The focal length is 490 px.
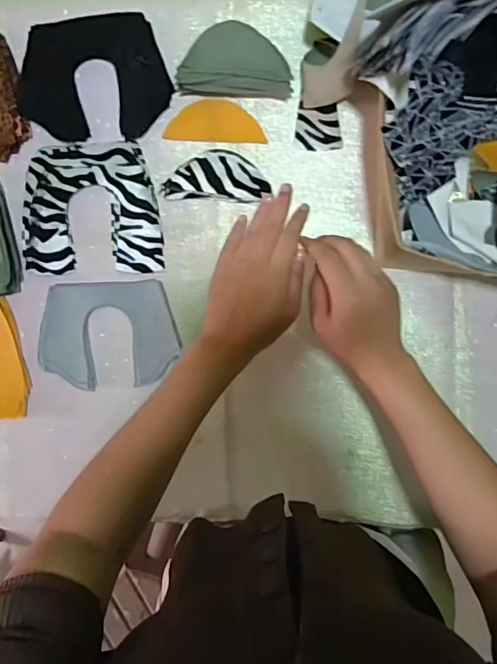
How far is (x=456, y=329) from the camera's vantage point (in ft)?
1.804

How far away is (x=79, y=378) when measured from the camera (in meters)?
0.562

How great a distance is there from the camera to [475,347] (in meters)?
0.550

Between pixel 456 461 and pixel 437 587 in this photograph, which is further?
pixel 437 587

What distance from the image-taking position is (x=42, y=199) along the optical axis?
1.819ft

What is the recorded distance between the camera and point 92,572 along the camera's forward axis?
357mm

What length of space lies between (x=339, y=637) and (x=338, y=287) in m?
0.247

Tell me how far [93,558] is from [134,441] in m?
0.087

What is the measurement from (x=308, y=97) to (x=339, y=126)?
0.159 feet

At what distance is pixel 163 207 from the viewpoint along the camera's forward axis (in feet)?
1.830

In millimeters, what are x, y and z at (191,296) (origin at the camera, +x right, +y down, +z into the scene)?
(-64, -40, 558)

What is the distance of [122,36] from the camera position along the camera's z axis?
52.5 cm

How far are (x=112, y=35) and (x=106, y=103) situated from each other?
0.221ft

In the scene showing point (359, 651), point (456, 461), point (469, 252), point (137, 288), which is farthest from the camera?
point (137, 288)

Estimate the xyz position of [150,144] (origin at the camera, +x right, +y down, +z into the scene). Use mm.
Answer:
(-112, -215, 565)

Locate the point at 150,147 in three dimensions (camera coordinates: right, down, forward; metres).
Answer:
(-0.113, -0.211, 0.566)

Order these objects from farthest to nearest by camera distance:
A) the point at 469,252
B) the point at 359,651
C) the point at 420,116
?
the point at 469,252 > the point at 420,116 > the point at 359,651

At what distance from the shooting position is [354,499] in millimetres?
554

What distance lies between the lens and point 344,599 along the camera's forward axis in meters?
0.287

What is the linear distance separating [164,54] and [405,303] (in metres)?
0.389

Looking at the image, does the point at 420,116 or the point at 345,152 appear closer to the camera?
the point at 420,116

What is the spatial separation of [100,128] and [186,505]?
1.441 ft

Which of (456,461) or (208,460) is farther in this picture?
(208,460)
